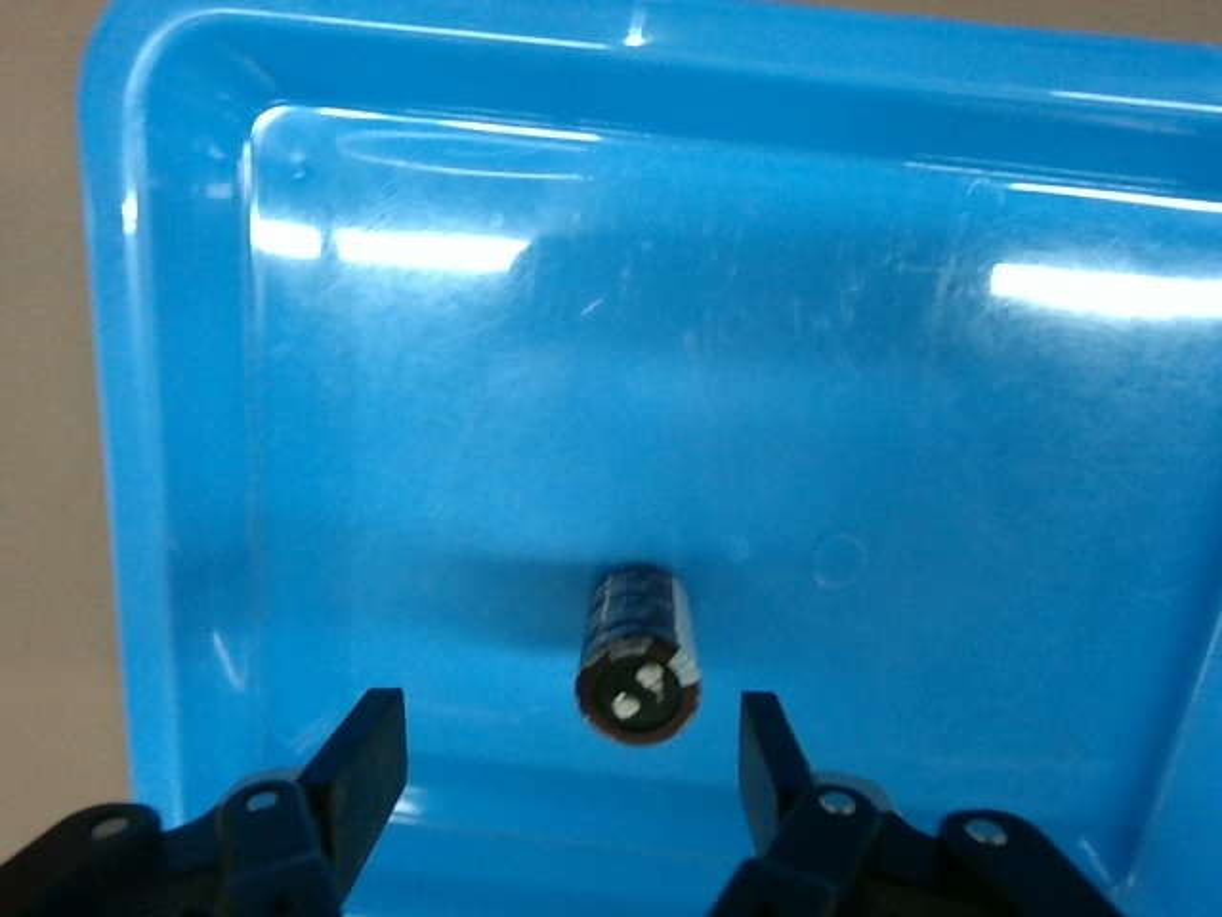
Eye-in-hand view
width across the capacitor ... 2.8 centimetres
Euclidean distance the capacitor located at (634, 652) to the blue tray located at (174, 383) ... 13.3 centimetres
